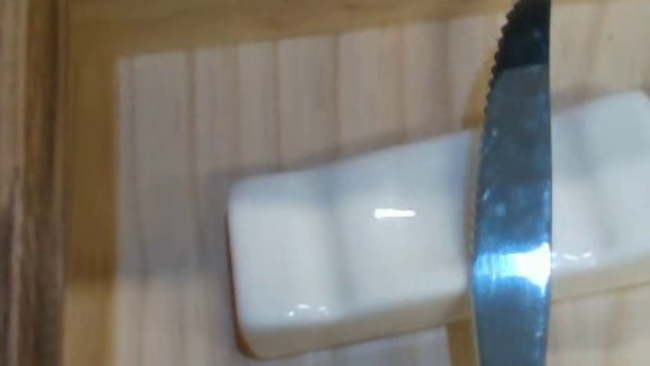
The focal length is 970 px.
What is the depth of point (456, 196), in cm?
22.6
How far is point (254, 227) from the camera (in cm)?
23.3
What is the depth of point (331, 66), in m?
0.259
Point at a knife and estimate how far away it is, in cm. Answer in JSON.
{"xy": [512, 183], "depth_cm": 22.1}
